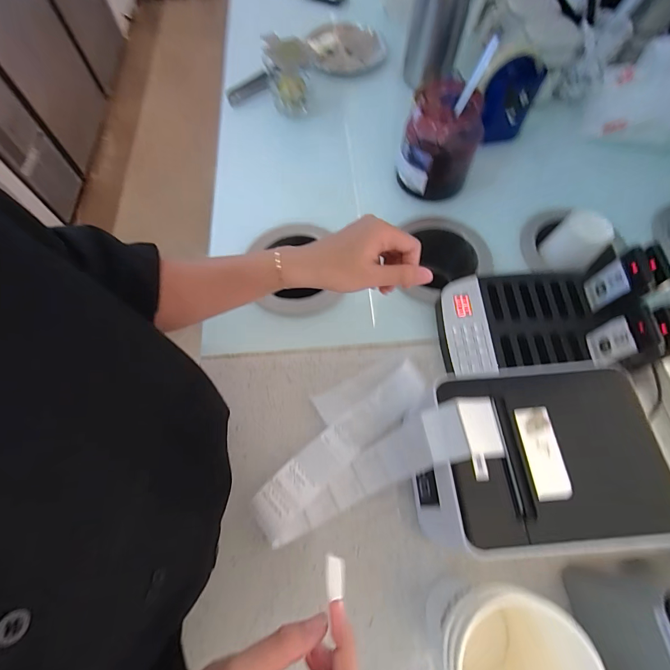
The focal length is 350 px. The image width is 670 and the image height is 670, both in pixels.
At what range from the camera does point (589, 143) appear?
1.905ft

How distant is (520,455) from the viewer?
0.899ft

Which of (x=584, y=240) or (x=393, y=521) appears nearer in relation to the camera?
(x=393, y=521)

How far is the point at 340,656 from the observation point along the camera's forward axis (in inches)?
7.73

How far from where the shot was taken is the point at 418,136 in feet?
1.56

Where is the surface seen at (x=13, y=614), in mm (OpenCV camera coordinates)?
(-134, 117, 147)

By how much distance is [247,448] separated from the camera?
395mm

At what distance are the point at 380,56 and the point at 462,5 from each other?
15.2 cm

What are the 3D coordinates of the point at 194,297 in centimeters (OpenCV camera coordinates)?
(-12.8, -3.4, 32.3)

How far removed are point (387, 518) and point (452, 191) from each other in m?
0.45

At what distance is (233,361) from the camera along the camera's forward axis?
1.439 feet

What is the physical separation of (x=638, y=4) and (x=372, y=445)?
29.88 inches

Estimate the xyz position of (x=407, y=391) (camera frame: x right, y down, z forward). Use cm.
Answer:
(7.9, 6.2, 38.3)

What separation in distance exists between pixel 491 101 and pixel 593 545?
58.0cm

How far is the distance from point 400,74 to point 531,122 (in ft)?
0.84

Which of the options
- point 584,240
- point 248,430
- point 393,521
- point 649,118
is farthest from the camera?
point 649,118

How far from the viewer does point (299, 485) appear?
0.34m

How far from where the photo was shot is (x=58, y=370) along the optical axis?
0.28 meters

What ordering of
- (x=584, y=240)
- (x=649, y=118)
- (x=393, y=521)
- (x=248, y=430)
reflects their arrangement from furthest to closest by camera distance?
(x=649, y=118), (x=584, y=240), (x=248, y=430), (x=393, y=521)

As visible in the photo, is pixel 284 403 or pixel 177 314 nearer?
pixel 177 314

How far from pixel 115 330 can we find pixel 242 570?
25.6 cm

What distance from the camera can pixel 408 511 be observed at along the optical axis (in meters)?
0.36

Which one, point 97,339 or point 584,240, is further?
point 584,240
